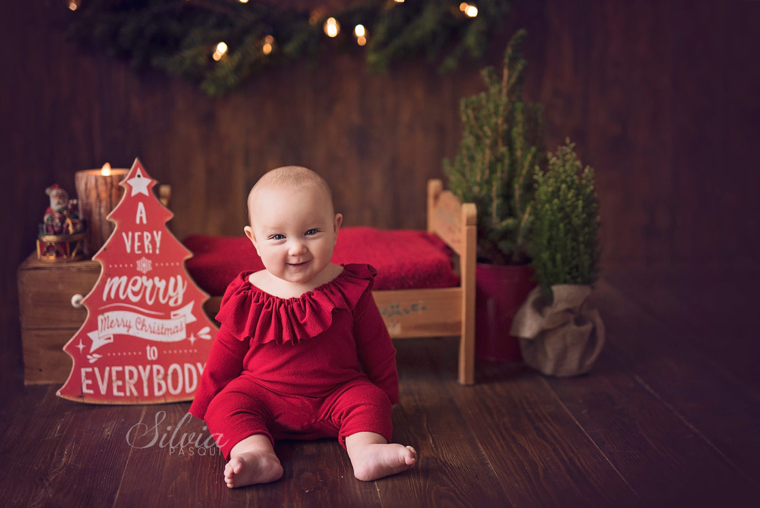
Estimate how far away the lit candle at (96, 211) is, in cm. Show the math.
Endpoints: (107, 163), (87, 255)
Real size ≈ 27.6 cm
Size in the image = √((107 − 87)² + (255 − 163)²) = 94 px
Focal length ≈ 680 px
Distance from the camera = focal length × real size ÷ size in the image = 680 × 27.6 ÷ 94 = 199.7 cm
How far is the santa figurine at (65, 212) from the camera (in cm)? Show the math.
Endpoints: (57, 184), (57, 235)
Real size ≈ 14.5 cm
Size in the image = 235 − 184 = 51 px
Distance from the camera = focal length × real size ÷ size in the image = 680 × 14.5 ÷ 51 = 193.3 cm
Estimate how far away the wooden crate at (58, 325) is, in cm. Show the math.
Endpoints: (60, 262), (42, 384)
Real size ≈ 35.0 cm
Size in the image = √((60 − 42)² + (384 − 262)²) = 123 px
Distance from the camera = focal length × real size ÷ size in the image = 680 × 35.0 ÷ 123 = 193.5 cm
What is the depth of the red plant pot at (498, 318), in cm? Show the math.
Endpoints: (507, 265), (502, 362)
Real size ≈ 30.7 cm
Size in the image = √((507 − 502)² + (362 − 265)²) = 97 px
Distance from the camera = focal length × real size ÷ size in the image = 680 × 30.7 ÷ 97 = 215.2 cm
